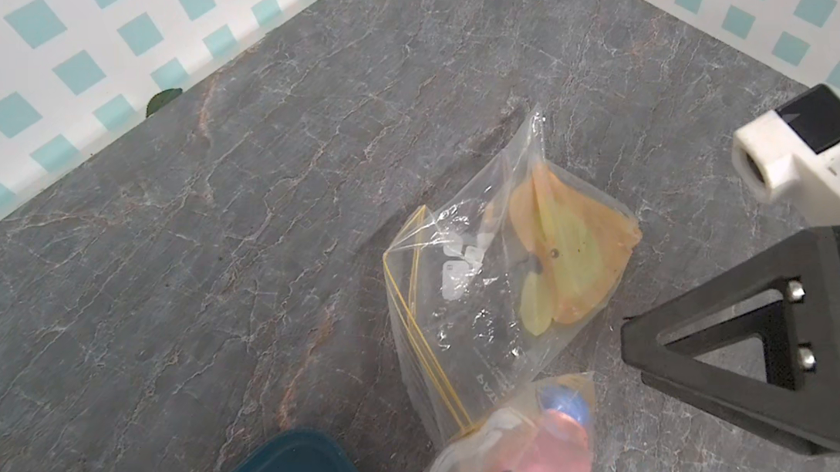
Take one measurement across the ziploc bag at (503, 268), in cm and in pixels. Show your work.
Actual span ≈ 19.4 cm
Opposite edges: (400, 356), (598, 190)
Apparent span = √((598 − 400)² + (356 − 190)²) = 258 px
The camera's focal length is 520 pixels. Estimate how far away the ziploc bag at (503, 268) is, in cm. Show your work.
Distance from the camera = focal length × actual span ÷ apparent span = 520 × 19.4 ÷ 258 = 39.1 cm
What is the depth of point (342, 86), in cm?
50.5
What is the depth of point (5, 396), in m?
0.36
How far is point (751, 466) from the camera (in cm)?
34.1
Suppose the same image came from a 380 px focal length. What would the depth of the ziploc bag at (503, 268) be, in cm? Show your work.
Distance from the camera = focal length × actual span ÷ apparent span = 380 × 19.4 ÷ 258 = 28.6 cm
